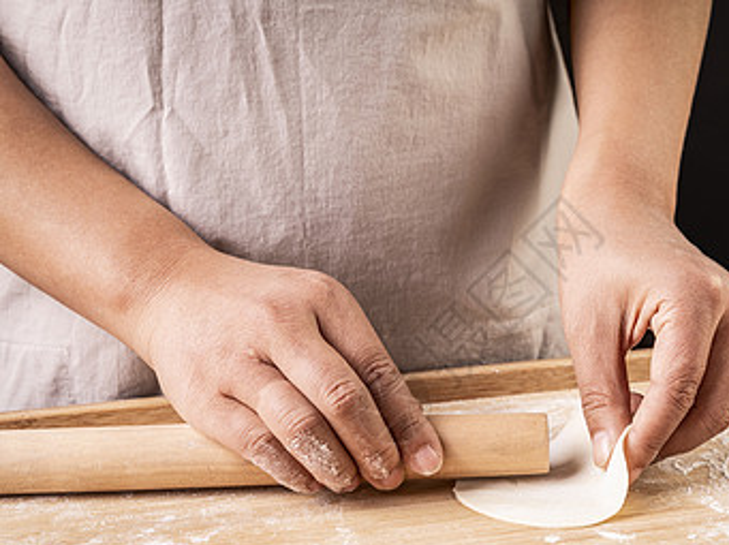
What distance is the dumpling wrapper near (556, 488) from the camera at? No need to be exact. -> approx. 0.71 metres
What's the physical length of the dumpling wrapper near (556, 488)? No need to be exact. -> approx. 0.08 metres
